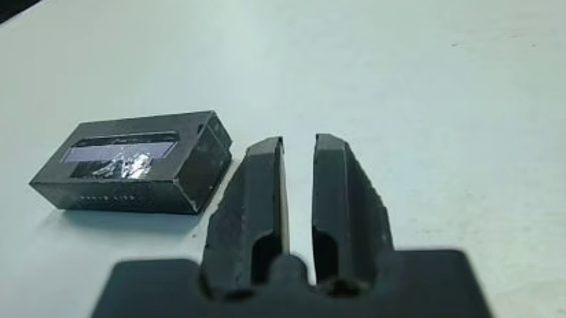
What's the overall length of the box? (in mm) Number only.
119
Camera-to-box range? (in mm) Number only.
221
